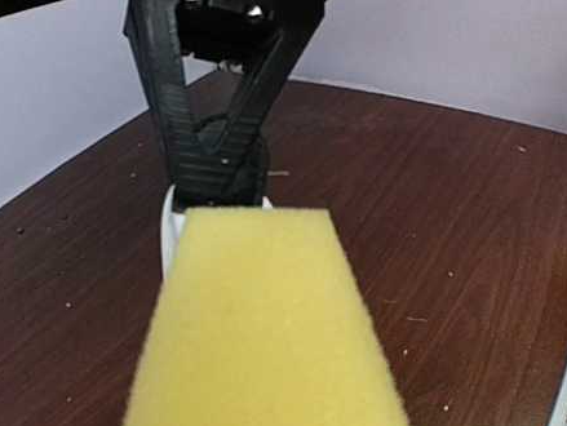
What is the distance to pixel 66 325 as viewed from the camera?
0.374 meters

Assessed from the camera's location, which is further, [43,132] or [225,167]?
[43,132]

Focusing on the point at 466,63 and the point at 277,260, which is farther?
the point at 466,63

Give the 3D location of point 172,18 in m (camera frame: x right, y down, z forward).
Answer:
(-0.034, -0.060, 0.122)

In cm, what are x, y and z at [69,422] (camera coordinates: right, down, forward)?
(-16.8, 17.2, 29.3)

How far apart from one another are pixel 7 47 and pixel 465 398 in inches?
27.93

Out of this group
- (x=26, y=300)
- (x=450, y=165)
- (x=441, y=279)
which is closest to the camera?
(x=441, y=279)

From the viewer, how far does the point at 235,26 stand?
0.448 ft

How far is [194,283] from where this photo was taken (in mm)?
68

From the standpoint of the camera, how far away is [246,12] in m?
0.130

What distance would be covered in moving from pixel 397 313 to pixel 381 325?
1.8 cm

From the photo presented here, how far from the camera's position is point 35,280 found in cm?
42.9

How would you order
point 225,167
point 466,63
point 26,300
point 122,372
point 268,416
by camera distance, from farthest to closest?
point 466,63, point 26,300, point 122,372, point 225,167, point 268,416

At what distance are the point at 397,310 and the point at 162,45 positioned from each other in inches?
11.23

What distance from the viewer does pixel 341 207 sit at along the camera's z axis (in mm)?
451

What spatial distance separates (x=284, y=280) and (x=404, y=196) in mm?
403

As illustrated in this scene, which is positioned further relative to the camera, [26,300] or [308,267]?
[26,300]

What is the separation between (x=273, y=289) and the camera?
0.216 feet

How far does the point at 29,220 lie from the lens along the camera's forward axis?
1.729 feet

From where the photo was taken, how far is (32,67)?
573 mm

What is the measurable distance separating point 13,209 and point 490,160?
648 millimetres

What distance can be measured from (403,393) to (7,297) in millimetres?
415

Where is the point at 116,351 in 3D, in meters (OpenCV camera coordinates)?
(-0.143, 0.122, 0.347)
